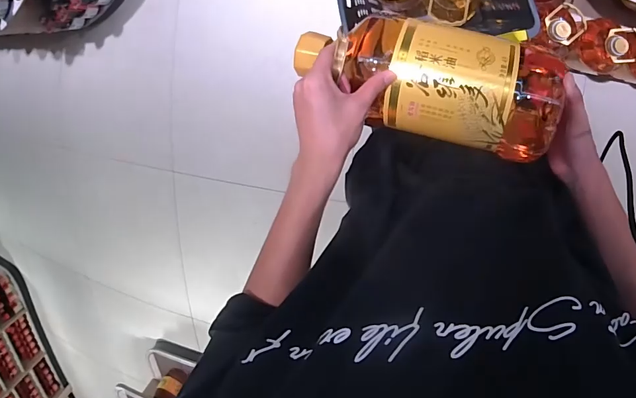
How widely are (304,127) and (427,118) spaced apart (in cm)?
14.0

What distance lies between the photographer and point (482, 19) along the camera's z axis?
112.9 centimetres

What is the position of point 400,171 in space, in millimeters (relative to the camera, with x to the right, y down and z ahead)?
(101, -34, 498)

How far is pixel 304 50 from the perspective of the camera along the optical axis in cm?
50.3

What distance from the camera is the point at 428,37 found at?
424mm

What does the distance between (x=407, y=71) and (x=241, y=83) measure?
1.51m

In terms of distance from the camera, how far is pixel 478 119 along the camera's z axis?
0.42m

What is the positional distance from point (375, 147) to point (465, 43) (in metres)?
0.20

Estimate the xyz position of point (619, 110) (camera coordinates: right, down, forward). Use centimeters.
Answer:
(105.8, -30.2, 114.3)

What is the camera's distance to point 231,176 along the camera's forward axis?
208.2 cm

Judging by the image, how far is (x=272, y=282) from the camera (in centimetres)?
44.0

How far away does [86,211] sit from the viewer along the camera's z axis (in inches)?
77.07

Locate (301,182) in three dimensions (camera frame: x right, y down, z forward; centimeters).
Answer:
(-1.7, -1.7, 42.7)

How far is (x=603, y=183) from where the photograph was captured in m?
0.40

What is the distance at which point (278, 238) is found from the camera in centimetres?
44.2
